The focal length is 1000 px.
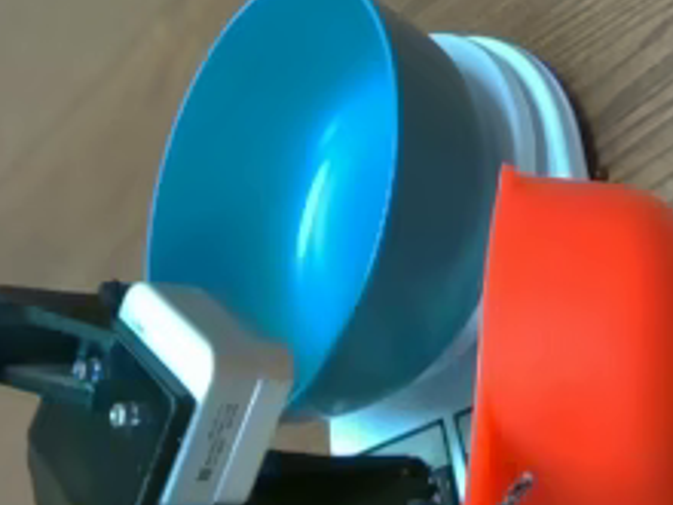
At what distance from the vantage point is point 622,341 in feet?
0.361

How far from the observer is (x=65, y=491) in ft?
0.809

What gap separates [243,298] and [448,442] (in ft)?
0.361

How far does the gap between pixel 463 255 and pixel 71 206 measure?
1.778 feet

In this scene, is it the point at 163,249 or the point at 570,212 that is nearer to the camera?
the point at 570,212

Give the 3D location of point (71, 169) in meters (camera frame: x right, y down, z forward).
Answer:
(-0.205, -0.066, 0.827)

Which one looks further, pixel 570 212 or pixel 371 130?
pixel 371 130

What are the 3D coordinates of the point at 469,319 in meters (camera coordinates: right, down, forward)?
(0.048, 0.024, 0.350)

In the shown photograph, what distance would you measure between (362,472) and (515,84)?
0.155m

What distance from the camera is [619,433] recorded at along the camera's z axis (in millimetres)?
107

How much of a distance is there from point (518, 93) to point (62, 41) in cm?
50.7

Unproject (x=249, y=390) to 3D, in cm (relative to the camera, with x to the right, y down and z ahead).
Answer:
(-1.8, 3.0, 22.2)

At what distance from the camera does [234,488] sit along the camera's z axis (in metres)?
0.232

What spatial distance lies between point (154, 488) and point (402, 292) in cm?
11.3

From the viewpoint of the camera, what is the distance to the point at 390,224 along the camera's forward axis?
29.6 cm

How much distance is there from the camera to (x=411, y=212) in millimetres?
302

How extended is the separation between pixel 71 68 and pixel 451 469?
0.554 metres

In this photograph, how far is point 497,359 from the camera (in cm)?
11.2

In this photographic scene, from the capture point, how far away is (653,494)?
0.108 metres

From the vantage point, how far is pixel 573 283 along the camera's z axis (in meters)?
0.114
